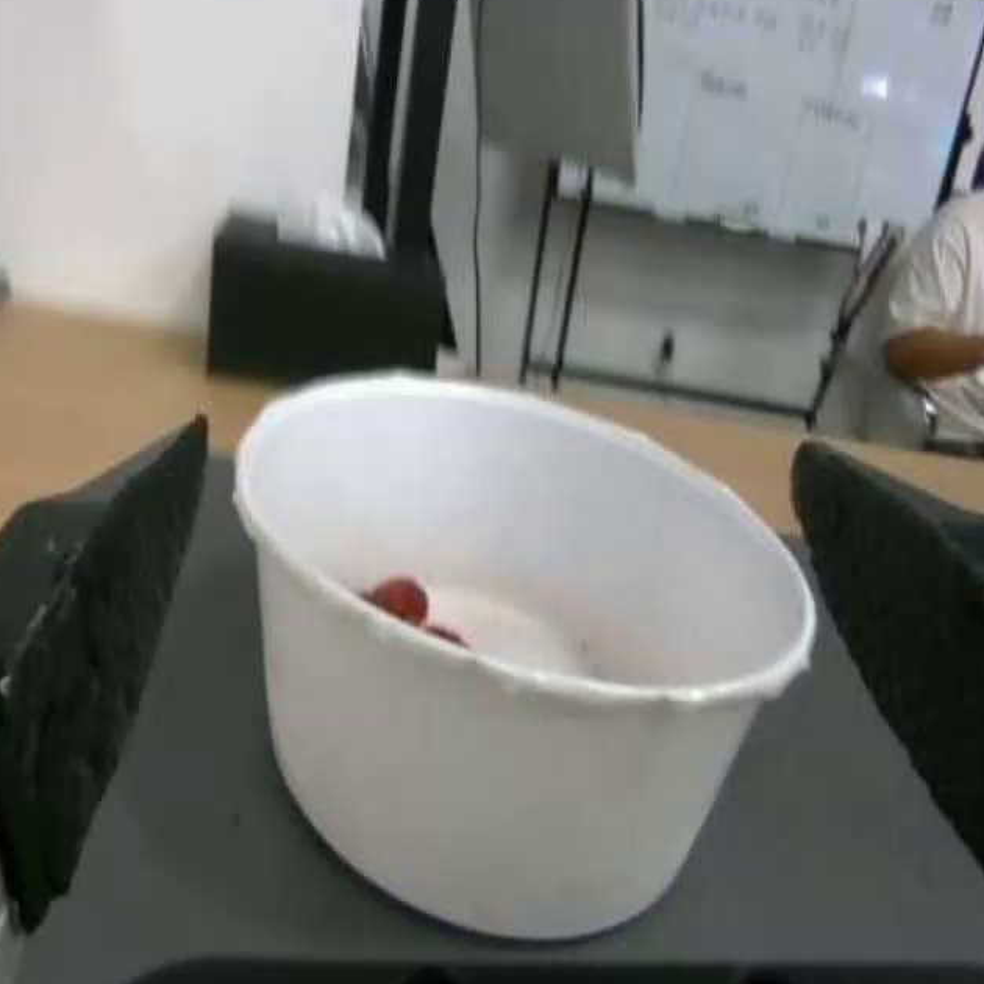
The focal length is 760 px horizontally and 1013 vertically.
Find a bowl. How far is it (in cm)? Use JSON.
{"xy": [519, 684], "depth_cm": 22.2}
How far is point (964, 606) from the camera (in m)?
0.09
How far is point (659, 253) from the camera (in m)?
3.17
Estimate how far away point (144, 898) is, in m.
0.26
